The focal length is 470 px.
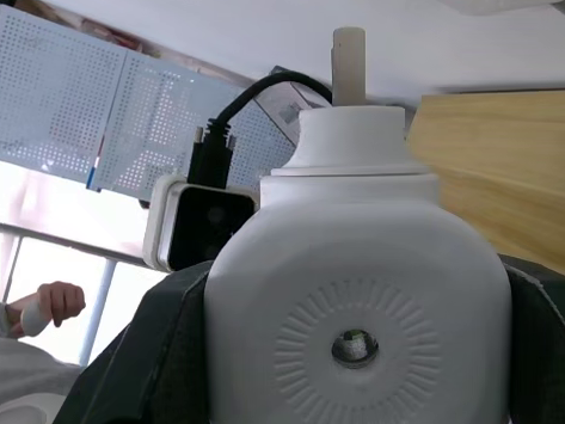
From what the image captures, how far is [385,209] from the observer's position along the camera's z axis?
0.080 m

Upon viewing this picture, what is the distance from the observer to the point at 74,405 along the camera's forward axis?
62mm

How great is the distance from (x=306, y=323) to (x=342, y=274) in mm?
11

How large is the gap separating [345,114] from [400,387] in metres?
0.051

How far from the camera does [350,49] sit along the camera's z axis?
0.096m

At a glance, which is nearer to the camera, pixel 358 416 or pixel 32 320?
pixel 358 416

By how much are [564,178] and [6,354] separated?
92.0 centimetres

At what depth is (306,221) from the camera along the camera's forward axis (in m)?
0.081

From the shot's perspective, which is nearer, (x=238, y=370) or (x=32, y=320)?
(x=238, y=370)

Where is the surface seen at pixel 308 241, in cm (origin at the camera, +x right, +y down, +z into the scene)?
(0.4, 0.5, 7.9)

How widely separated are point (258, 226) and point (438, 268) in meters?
0.032

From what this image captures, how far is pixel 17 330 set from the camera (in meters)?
0.958

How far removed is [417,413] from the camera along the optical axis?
81 mm

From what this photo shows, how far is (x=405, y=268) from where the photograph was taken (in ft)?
0.256

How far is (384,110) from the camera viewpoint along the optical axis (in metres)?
0.087

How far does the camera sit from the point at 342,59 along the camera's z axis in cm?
9.6

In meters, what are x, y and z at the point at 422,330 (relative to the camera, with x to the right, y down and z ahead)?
(0.024, 0.021, 0.079)

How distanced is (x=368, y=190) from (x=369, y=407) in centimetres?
3.9

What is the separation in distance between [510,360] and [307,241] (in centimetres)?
4.4

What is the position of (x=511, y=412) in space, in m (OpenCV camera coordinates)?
(0.043, 0.037, 0.083)

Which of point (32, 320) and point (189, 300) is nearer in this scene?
point (189, 300)
